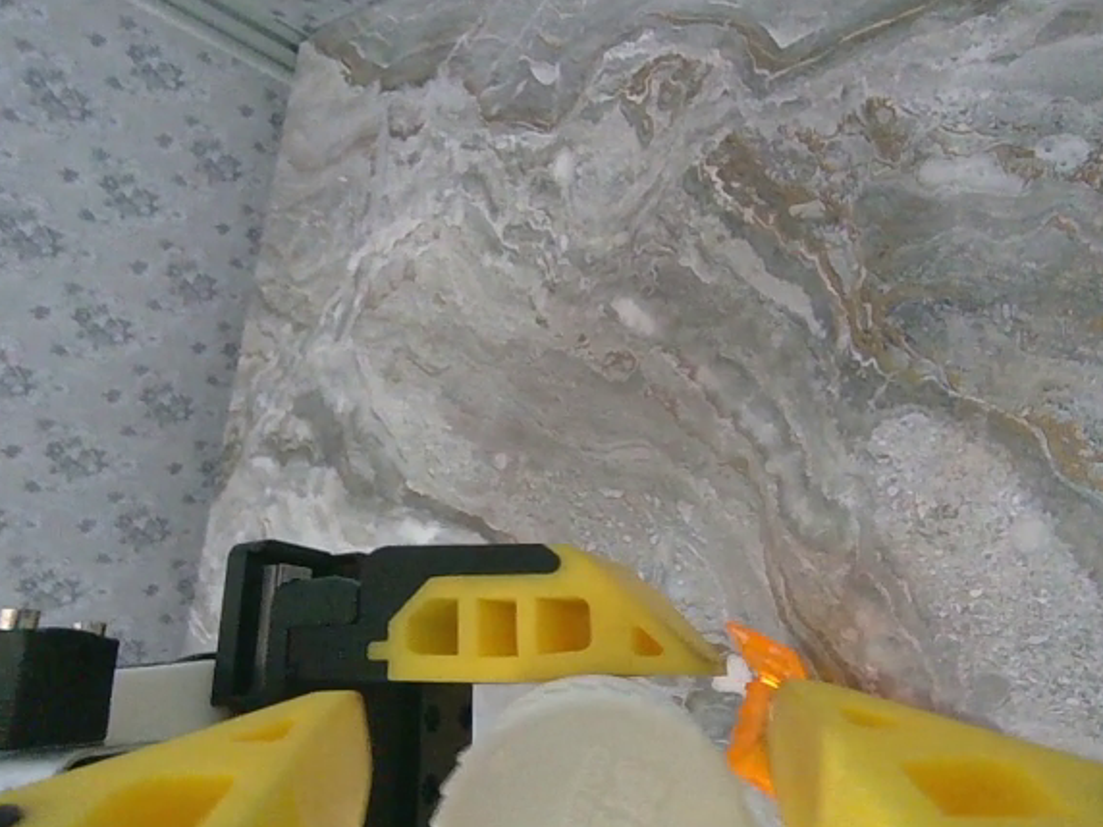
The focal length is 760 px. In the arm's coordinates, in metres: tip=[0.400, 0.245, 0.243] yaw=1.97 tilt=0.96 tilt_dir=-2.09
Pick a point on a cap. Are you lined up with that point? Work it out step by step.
Cap: at (587, 793)
Going straight down, the gripper lands at: (579, 720)
Gap right in the image: about 0.001 m
Gap up in the image: about -0.009 m
Image right, in the arm's axes = (cos(yaw), sin(yaw)) = (cos(1.97), sin(1.97)) = (-0.389, 0.921)
Image up, in the arm's axes = (-sin(yaw), cos(yaw)) = (-0.921, -0.389)
Move = gap right * image right + gap up * image up = 0.001 * (-0.389, 0.921) + (-0.009) * (-0.921, -0.389) = (0.008, 0.004) m
New position = tip + move = (0.400, 0.245) + (0.008, 0.004) = (0.408, 0.249) m
Length of the move = sqrt(0.008^2 + 0.004^2) = 0.009 m
Lined up (within 0.02 m)? 0.009 < 0.02, so yes
